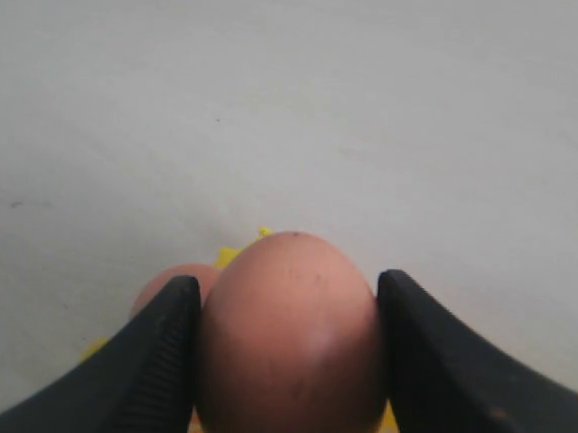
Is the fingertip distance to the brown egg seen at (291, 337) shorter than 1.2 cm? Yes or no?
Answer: No
